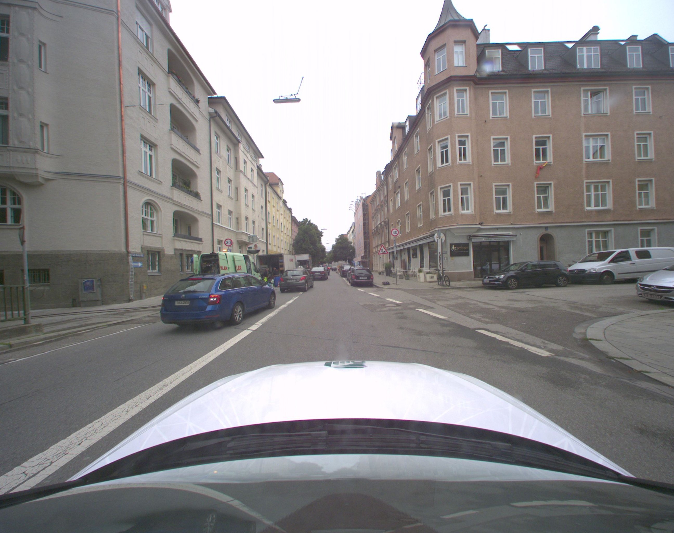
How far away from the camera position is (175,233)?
20.9 meters

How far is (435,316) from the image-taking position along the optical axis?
734cm

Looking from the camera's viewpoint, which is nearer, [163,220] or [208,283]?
[208,283]

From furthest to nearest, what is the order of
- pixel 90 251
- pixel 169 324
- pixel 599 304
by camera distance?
pixel 90 251, pixel 599 304, pixel 169 324

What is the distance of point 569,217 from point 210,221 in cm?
2909

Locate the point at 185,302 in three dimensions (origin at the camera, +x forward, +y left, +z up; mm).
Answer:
(6087, 3766, -883)

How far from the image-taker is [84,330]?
7.18 metres

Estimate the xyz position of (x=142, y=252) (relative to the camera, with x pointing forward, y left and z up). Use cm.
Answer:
(1491, 1176, 71)

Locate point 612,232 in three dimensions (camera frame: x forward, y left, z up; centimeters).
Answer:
(1816, -1948, 228)

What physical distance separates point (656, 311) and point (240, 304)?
11.0 meters

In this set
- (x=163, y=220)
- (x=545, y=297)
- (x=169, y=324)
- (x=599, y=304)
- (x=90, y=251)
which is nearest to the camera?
(x=169, y=324)

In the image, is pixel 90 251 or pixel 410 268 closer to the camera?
pixel 90 251

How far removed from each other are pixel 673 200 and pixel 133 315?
111 ft

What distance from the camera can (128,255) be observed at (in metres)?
13.8

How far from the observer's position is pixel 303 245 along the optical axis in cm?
6308

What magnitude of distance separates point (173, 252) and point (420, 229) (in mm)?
20051

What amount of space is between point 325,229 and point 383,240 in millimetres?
17193

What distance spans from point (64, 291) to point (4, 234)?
3.56 m

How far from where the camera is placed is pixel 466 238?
58.6 ft

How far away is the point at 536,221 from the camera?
1795 centimetres

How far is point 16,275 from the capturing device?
12.1 meters

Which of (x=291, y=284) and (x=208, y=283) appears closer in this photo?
(x=208, y=283)

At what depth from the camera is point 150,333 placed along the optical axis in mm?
6365
